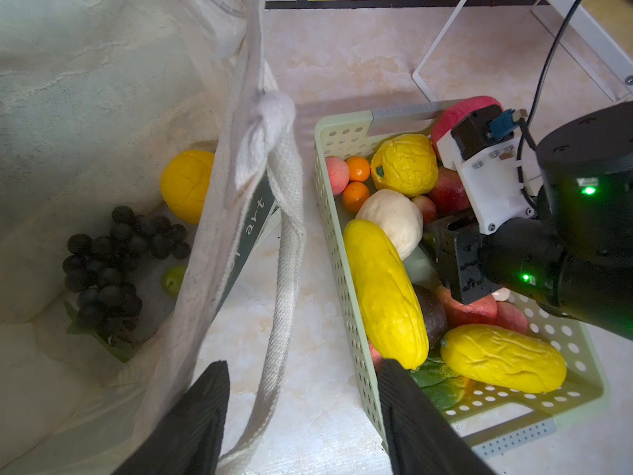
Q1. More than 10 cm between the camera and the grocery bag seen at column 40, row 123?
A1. Yep.

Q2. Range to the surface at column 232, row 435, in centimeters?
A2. 26.5 cm, roughly.

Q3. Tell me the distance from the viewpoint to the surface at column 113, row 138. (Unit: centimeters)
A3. That's 22.2 cm.

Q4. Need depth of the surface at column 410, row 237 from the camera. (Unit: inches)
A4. I'd say 10.7 in.

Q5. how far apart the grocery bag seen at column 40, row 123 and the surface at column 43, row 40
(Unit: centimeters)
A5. About 6.3 cm apart.

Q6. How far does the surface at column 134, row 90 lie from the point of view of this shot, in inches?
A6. About 8.2 in from the camera.

